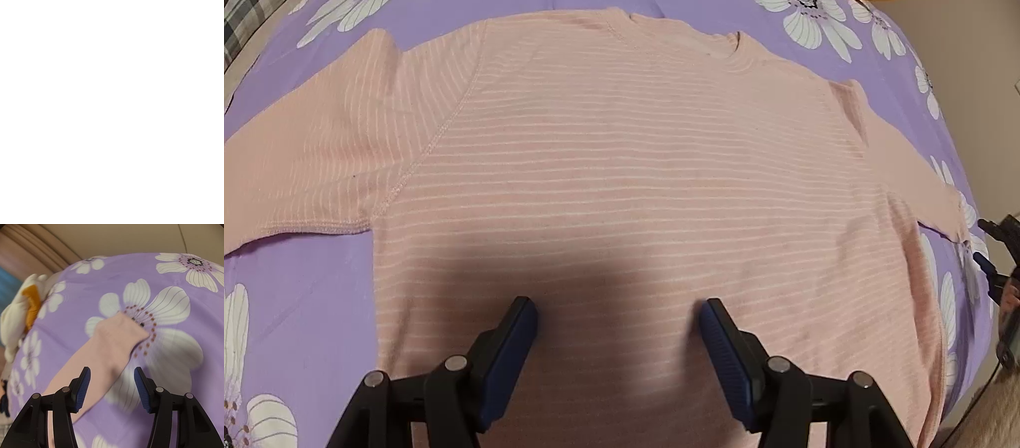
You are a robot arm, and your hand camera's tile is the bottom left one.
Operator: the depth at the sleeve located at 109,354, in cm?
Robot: Approximately 18.5 cm.
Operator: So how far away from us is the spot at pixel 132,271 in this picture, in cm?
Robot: Approximately 25.9 cm.
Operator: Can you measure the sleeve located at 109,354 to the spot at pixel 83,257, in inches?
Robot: Approximately 54.5 in.
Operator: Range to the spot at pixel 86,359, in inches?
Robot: Approximately 8.3 in.
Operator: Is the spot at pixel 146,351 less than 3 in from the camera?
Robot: Nope.
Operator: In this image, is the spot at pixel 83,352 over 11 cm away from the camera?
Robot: Yep.
